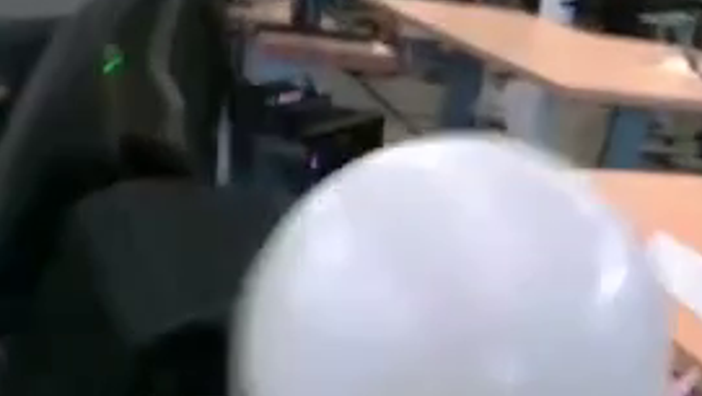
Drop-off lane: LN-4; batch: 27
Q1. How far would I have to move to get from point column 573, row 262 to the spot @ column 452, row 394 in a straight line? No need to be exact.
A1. 22 mm.

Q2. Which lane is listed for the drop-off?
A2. The drop-off lane is LN-4.

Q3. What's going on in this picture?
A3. It's a blurry indoor view with a big, smooth, rounded white object up close, dark shapes on the left and wooden-topped tables behind.

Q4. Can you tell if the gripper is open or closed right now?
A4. No, the gripper's jaws can't be made out clearly enough to tell.

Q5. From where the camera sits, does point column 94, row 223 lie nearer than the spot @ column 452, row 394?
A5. No.

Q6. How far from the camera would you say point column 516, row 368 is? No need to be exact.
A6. 99 mm.

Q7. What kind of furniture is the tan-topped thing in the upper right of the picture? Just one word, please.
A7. Table

